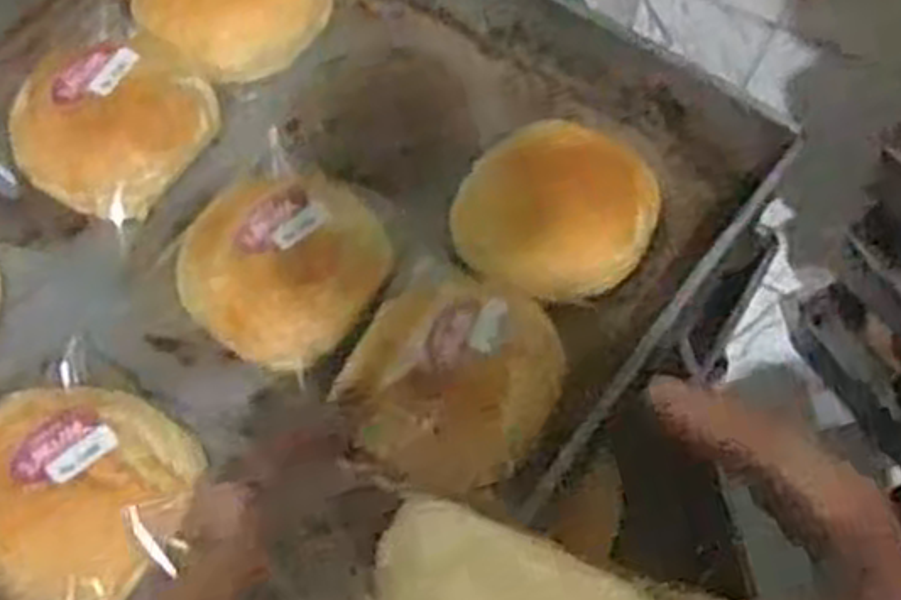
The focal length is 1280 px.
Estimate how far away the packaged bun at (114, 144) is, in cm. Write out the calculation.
Edges: (29, 73), (185, 174)
Real size: about 9.4 cm
Size in pixels = sqrt((185 - 29)^2 + (174 - 73)^2) = 186 px
Distance = focal length * real size / size in pixels = 1280 * 9.4 / 186 = 64.7 cm
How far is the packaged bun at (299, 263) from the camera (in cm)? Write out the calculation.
Edges: (175, 274), (393, 274)
Real size: about 10.4 cm
Size in pixels = 393 - 175 = 218 px
Distance = focal length * real size / size in pixels = 1280 * 10.4 / 218 = 61.1 cm
